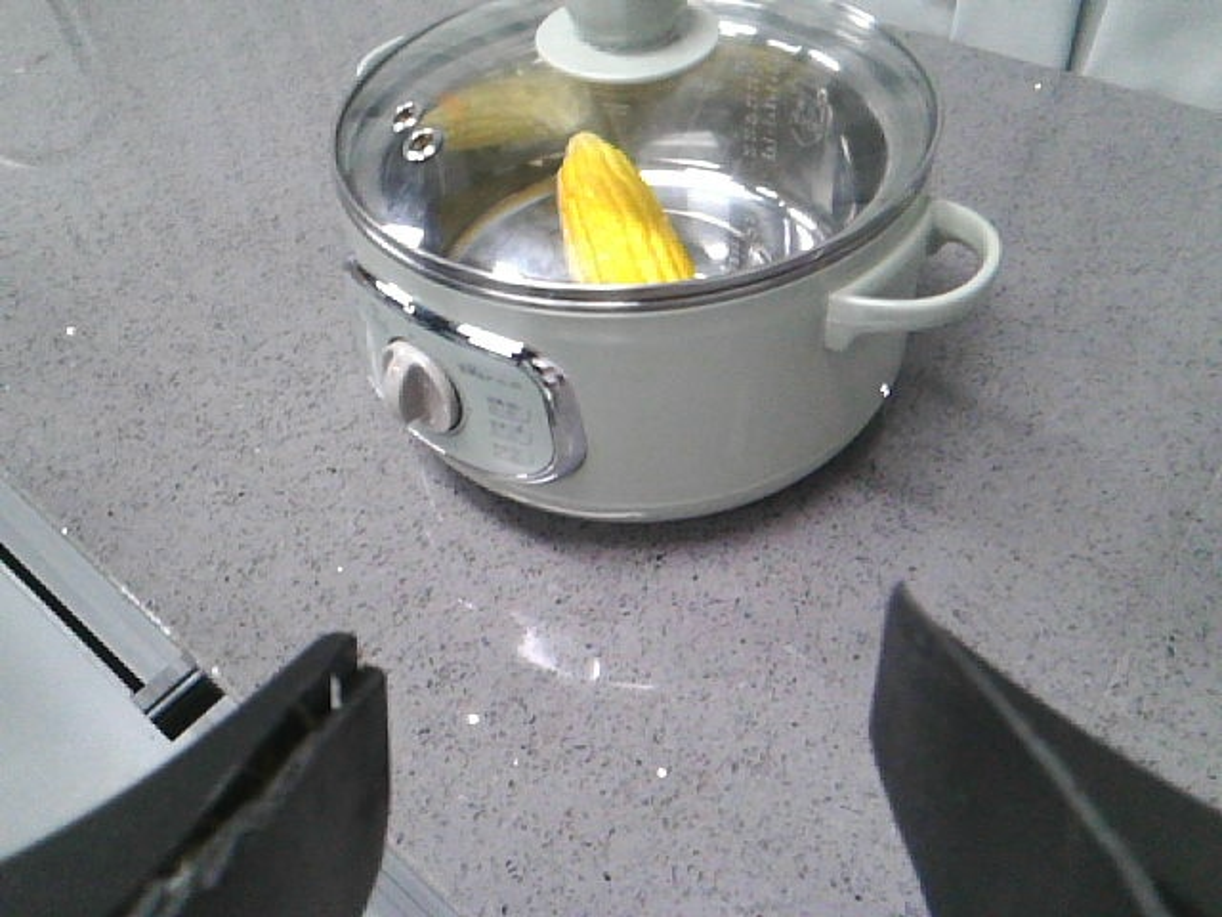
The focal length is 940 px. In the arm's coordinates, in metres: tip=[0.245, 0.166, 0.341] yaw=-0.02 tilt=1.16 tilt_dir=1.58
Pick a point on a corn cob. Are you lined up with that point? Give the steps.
Corn cob: pixel (615, 214)
Where the gripper would land if it went straight down: below the image
Gap right in the image ≈ -0.007 m
Gap up in the image ≈ 0.305 m
Image right, in the arm's axes = (cos(yaw), sin(yaw)) = (cos(-0.02), sin(-0.02)) = (1.000, -0.020)
Image up, in the arm's axes = (-sin(yaw), cos(yaw)) = (0.020, 1.000)
Move = gap right · image right + gap up · image up = -0.007 · (1.000, -0.020) + 0.305 · (0.020, 1.000) = (-0.001, 0.305) m
Target = tip + move = (0.245, 0.166) + (-0.001, 0.305) = (0.244, 0.471) m
Length of the move = √((-0.001)² + 0.305²) = 0.305 m
Lined up (within 0.02 m)? 0.305 ≥ 0.02, so no
